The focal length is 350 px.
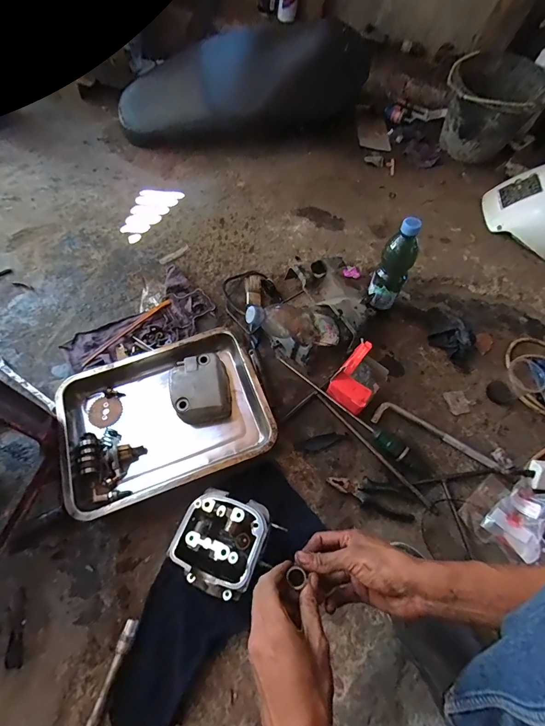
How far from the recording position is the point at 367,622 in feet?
1.700

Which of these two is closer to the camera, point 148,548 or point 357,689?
point 357,689

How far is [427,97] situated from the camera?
1.222m

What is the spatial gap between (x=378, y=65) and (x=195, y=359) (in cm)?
132.4

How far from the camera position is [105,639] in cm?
49.4

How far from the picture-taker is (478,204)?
40.02 inches

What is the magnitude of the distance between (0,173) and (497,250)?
4.555ft

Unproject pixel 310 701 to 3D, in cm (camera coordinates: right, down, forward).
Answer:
(3.2, 29.4, 30.0)

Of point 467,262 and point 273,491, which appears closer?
point 273,491

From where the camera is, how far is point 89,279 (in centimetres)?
82.8

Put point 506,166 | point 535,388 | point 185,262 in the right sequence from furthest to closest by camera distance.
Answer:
point 506,166, point 185,262, point 535,388

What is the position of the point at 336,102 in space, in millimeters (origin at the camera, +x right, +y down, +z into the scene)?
(193, -784, 1041)

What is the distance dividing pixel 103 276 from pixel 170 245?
0.177 m

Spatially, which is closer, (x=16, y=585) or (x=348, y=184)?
(x=16, y=585)

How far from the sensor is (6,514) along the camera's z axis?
0.552 meters

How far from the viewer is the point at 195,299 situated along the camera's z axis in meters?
0.775

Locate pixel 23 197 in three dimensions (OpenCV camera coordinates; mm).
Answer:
(-678, -450, 942)

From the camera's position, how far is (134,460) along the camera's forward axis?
0.604 metres

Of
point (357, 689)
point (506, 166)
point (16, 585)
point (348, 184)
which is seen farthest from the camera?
point (506, 166)

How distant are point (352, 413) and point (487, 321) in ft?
1.438

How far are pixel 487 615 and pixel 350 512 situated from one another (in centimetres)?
26.5

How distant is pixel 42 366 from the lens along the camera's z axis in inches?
28.05

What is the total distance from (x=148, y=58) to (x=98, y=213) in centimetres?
61.2
